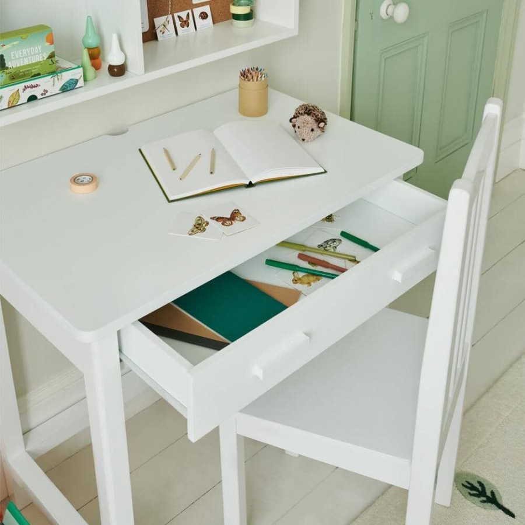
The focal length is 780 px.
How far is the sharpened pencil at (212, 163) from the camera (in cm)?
153.6
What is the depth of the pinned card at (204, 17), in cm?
178.1
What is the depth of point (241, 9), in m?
1.744
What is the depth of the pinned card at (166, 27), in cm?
170.8
